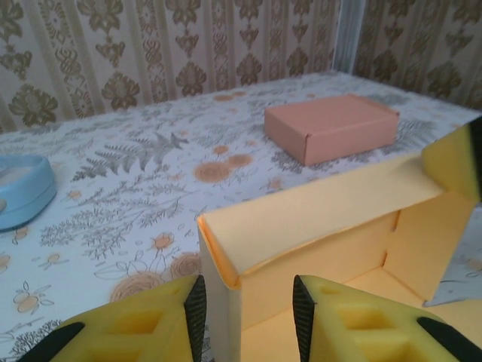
Moving the paper box at x=377, y=229 horizontally to reach the small blue container at x=27, y=180: right or left?
left
The paper box at x=377, y=229 doesn't move. Which direction in the frame, up or down, does the pink box at x=324, y=130 have to travel to reach it?
down
The pink box at x=324, y=130 is where the paper box at x=377, y=229 needs to go. Does it have to move closer to the camera or farther from the camera?
farther
With the pink box at x=324, y=130 as the goal, is the required motion of the small blue container at x=27, y=180 to the left or to the right in the image?
right
